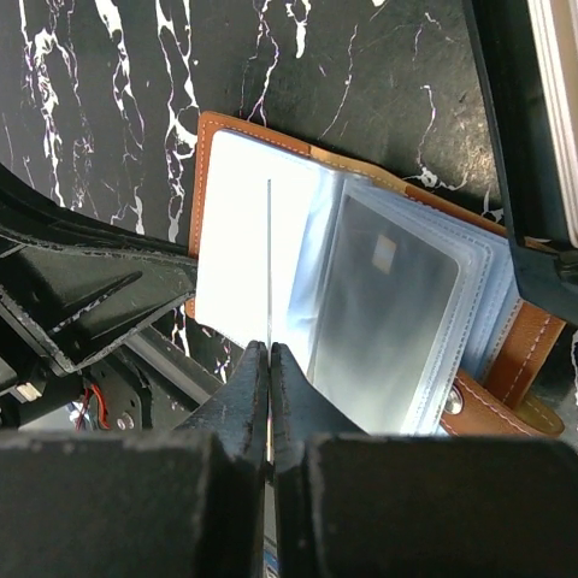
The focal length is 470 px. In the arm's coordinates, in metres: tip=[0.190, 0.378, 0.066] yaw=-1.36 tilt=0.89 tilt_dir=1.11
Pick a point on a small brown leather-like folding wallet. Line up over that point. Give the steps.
Small brown leather-like folding wallet: at (497, 406)
Where the gripper would land: (335, 323)
Error right in the picture ≈ 0.064 m
Error up in the picture ≈ 0.001 m
Picture right, in the arm's axes = (cos(yaw), sin(yaw)) = (cos(-1.36), sin(-1.36)) = (0.209, -0.978)
Picture up, in the arm's axes = (-sin(yaw), cos(yaw)) = (0.978, 0.209)
Move = error right × picture right + error up × picture up = 0.064 × (0.209, -0.978) + 0.001 × (0.978, 0.209) = (0.014, -0.062) m
Target = tip + move = (0.190, 0.378) + (0.014, -0.062) = (0.204, 0.316) m
Length of the move = √(0.014² + (-0.062)²) = 0.064 m
Already lined up (within 0.02 m)? 0.064 ≥ 0.02, so no
